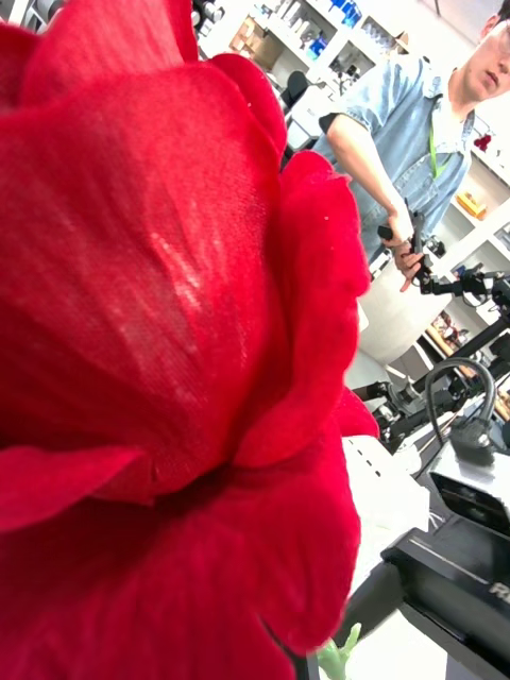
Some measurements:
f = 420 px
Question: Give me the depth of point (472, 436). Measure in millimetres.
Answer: Seen from the camera, point (472, 436) lies at a depth of 205 millimetres.

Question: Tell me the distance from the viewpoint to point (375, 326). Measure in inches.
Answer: The distance from the camera to point (375, 326) is 78.7 inches.

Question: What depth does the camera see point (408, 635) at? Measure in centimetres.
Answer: From where the picture was taken, point (408, 635) is about 63.8 centimetres away.

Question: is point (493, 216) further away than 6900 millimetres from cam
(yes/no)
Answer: no

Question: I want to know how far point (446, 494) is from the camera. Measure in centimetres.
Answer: Point (446, 494) is at a depth of 23.1 centimetres.

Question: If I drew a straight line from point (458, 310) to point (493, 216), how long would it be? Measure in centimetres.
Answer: Measured point to point, point (458, 310) and point (493, 216) are 202.6 centimetres apart.

